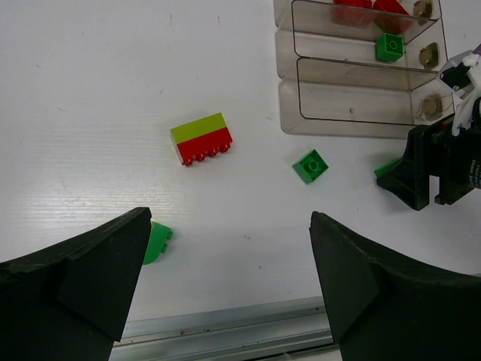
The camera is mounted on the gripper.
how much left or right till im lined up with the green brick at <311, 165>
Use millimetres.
Approximately 98 millimetres to the right.
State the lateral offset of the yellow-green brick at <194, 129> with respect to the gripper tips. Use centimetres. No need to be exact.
For the yellow-green brick at <194, 129>: 5 centimetres to the left.
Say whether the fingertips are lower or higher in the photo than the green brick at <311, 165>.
In the photo, the fingertips appear lower than the green brick at <311, 165>.
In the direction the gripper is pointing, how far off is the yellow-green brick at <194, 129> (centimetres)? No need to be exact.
Approximately 18 centimetres.
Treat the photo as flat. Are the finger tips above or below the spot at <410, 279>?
The finger tips appear above the spot at <410, 279> in the photo.
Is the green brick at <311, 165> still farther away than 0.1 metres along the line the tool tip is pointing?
Yes
